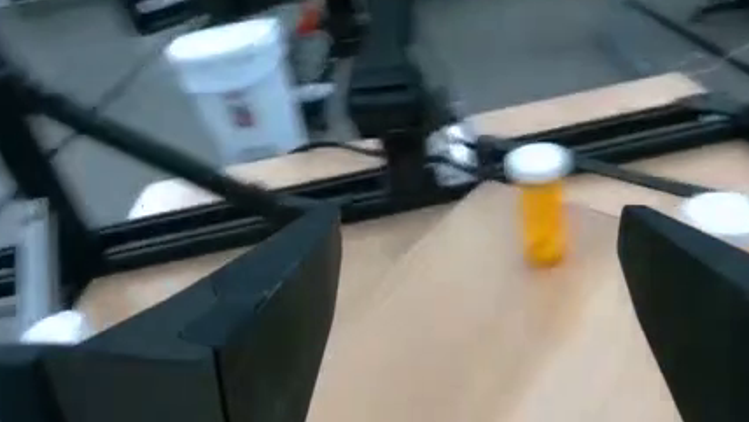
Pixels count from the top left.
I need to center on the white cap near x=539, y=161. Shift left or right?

right

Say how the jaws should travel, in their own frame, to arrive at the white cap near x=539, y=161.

right: 4.4 cm; down: 5.2 cm; forward: 15.0 cm

